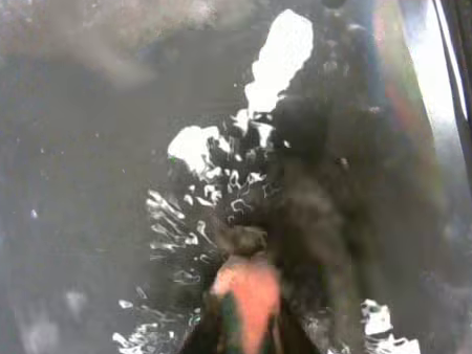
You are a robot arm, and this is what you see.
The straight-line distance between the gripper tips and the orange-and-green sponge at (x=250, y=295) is 12 mm.
